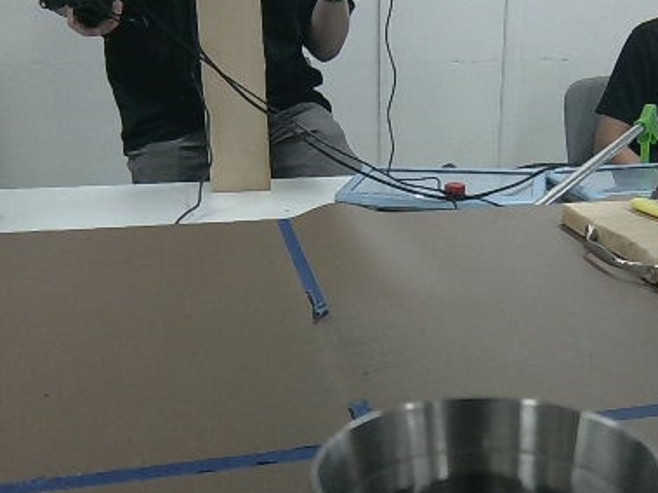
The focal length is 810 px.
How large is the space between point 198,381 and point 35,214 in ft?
2.84

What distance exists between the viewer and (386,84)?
2625mm

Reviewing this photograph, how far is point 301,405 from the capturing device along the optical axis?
384 millimetres

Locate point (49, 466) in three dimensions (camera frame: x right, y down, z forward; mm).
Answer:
(-115, 91, 342)

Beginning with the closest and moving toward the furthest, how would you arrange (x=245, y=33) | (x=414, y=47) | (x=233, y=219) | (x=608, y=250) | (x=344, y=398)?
(x=344, y=398)
(x=608, y=250)
(x=233, y=219)
(x=245, y=33)
(x=414, y=47)

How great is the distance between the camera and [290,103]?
1.67 meters

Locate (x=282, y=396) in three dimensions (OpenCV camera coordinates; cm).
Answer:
(-2.3, 7.3, 39.5)

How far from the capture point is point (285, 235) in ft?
2.23

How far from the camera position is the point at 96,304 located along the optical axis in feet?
1.74

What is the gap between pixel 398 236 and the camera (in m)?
0.67

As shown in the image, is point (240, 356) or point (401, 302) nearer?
point (240, 356)

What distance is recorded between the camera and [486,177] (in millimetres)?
1249

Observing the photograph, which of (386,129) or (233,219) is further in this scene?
(386,129)

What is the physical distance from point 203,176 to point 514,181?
64.5 cm

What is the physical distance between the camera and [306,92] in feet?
5.59

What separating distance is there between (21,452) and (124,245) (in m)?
0.32

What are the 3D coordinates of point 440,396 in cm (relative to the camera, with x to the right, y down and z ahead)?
(5.4, 7.3, 38.8)

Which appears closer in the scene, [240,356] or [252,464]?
[252,464]

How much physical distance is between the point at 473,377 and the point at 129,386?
173 mm

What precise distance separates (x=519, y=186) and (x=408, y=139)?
1.53 m

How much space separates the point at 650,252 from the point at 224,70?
86.5 cm

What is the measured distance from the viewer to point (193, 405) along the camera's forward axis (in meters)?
0.39

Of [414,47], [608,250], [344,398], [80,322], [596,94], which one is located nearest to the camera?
[344,398]
